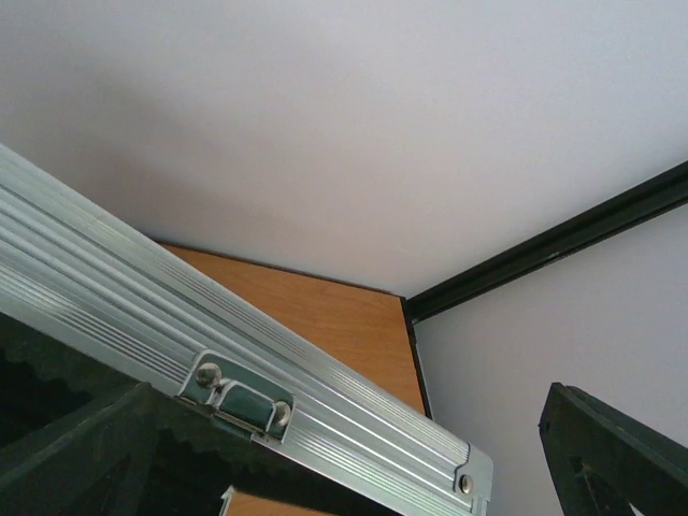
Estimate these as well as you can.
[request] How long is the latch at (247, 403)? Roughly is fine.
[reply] Somewhere around 28 mm.
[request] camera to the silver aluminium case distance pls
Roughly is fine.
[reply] Roughly 96 mm from the viewpoint.
